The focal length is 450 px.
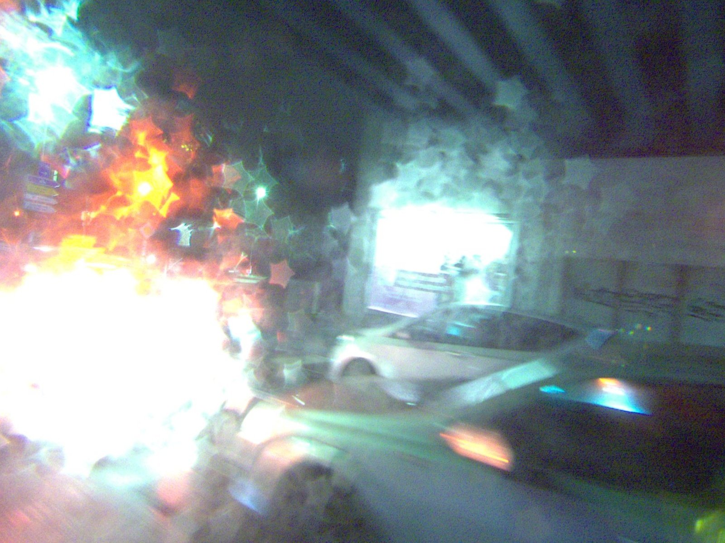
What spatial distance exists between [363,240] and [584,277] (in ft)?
18.8

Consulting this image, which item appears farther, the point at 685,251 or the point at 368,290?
the point at 368,290

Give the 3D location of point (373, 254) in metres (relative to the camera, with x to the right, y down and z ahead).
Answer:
(0.29, -0.46, 12.54)

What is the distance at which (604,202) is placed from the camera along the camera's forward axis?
999 cm

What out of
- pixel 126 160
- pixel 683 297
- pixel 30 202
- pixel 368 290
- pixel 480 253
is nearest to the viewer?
pixel 683 297

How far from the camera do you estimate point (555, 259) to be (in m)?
10.4

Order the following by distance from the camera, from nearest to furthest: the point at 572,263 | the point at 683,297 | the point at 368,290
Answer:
1. the point at 683,297
2. the point at 572,263
3. the point at 368,290

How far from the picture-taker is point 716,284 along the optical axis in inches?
352

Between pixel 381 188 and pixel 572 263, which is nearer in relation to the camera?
pixel 572 263

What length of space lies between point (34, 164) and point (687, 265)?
31475mm

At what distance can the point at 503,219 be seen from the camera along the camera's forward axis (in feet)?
35.4

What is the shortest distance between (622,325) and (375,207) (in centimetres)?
667

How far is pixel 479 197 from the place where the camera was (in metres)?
11.4

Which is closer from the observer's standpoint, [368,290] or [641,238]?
[641,238]

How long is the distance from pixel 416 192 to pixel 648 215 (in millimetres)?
5321

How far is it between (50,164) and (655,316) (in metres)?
31.1

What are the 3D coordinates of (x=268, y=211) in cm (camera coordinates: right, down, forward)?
(-645, -395, 3061)

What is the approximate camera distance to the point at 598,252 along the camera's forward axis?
9.98 metres

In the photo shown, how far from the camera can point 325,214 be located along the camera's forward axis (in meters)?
33.1

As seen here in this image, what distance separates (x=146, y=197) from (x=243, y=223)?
57.7 meters

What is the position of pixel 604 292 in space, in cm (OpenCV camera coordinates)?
(524, 45, 984)

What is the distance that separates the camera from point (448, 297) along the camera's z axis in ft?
37.5

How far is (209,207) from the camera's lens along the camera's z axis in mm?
62371
